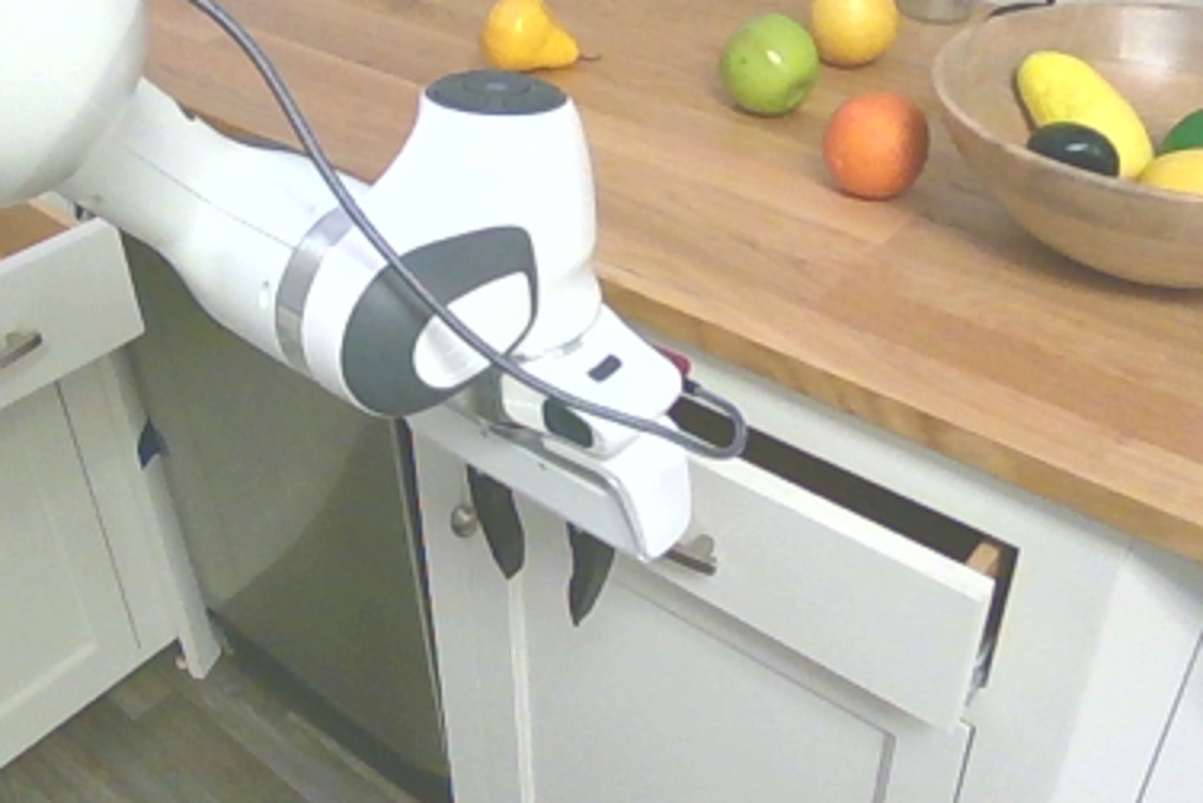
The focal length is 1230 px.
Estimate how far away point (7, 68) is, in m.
0.347
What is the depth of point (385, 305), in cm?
51.9
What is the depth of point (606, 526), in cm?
66.4
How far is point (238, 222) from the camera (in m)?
0.571
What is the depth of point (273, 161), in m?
0.596
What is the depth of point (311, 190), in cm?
57.2
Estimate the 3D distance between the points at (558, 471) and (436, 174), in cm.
20.3
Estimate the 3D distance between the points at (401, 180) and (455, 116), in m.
0.038
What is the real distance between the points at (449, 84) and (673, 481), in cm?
23.5
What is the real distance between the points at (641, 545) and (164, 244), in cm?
28.3
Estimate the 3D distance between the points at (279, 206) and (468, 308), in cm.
10.4
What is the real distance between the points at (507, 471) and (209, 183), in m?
0.248
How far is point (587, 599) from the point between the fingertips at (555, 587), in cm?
3.9
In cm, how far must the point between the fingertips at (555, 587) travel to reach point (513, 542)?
4.0
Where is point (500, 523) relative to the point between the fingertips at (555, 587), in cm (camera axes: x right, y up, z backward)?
-3.4, 4.3, 1.2
